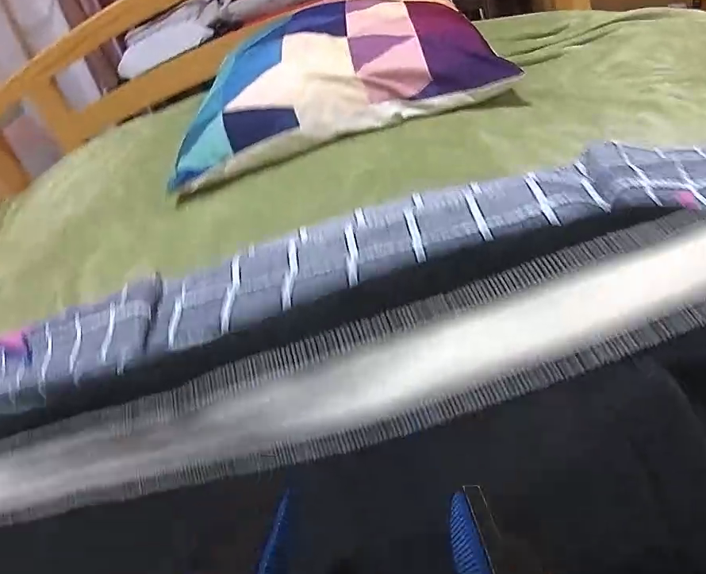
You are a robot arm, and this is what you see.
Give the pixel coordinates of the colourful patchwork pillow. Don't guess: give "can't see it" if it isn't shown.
[348, 65]
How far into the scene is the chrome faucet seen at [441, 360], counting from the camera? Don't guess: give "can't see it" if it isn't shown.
can't see it
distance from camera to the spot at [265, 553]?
approximately 80 mm
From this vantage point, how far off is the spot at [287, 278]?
approximately 307 mm
